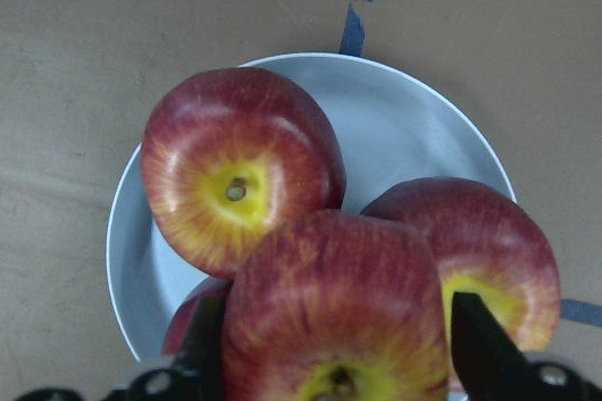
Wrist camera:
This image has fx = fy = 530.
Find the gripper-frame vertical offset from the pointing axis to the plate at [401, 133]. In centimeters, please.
The up/down move of the end effector in its own frame that lines it up with the plate at [401, 133] is 4.8 cm up.

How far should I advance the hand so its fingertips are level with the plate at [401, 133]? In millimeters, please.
84 mm from the fingertips.

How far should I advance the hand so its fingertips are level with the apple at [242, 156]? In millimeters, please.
21 mm from the fingertips.

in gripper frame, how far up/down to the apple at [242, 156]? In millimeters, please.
The up/down offset of the apple at [242, 156] from the tool axis, in the tool frame, is 47 mm up.

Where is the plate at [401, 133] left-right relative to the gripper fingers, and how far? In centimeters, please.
My estimate is 3.4 cm right.

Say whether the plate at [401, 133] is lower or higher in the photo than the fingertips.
In the photo, the plate at [401, 133] appears higher than the fingertips.

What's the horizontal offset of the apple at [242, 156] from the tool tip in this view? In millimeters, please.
31 mm left to line up with the apple at [242, 156].

